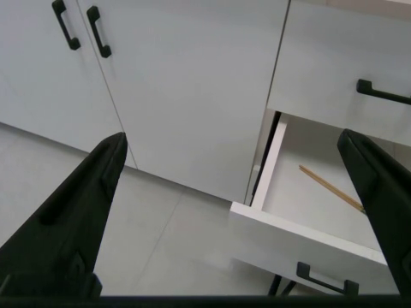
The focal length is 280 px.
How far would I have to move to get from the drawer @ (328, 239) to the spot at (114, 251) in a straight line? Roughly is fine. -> 74 centimetres
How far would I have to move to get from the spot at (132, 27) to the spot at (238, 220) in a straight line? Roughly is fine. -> 40 centimetres
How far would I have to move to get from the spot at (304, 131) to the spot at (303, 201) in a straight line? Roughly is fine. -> 20 centimetres
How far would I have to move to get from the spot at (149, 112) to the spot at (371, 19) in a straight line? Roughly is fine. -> 49 centimetres
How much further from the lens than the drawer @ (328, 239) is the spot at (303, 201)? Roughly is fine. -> 23 centimetres
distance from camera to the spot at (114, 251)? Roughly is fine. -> 92 centimetres
